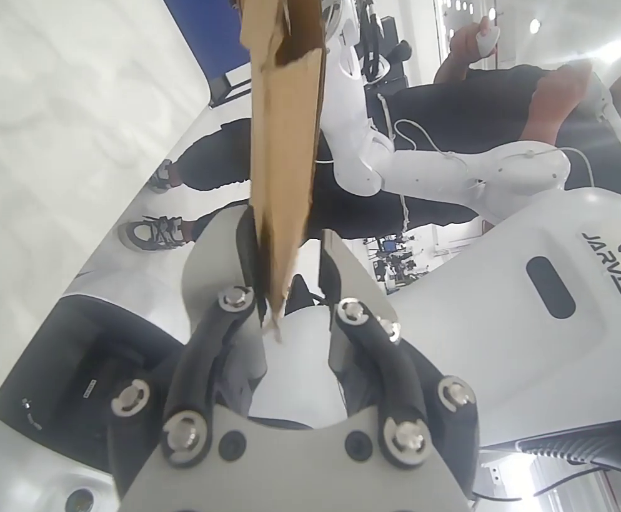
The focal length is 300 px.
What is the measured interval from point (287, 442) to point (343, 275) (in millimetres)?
58

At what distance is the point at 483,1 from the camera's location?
5.301 metres

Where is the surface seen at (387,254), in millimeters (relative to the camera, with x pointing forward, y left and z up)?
(6306, -1609, 37)

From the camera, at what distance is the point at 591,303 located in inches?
10.43

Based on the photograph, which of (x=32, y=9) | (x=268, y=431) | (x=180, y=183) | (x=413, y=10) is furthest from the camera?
(x=413, y=10)

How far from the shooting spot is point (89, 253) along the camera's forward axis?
29.4 cm

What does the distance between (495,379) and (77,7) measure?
2.078ft

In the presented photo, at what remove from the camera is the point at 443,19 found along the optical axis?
5.649 meters

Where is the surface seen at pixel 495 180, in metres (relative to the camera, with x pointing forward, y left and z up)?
(0.473, -0.296, 0.121)

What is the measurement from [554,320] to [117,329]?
2.723 ft

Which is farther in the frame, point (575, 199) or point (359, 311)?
point (575, 199)

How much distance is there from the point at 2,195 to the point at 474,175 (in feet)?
1.965

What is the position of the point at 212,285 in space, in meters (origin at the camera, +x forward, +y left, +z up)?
(0.100, 0.033, -0.010)

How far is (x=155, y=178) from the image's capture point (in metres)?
1.193

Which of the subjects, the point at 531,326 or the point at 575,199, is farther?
the point at 575,199

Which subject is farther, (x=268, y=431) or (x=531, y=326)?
(x=531, y=326)

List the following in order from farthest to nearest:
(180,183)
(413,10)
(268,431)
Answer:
(413,10)
(180,183)
(268,431)

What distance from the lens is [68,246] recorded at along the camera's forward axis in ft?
0.896

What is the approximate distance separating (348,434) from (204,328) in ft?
0.143

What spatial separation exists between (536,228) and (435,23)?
7534 millimetres

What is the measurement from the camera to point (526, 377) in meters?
0.282

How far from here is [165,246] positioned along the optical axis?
1.209 meters

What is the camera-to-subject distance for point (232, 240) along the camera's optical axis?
0.110 metres
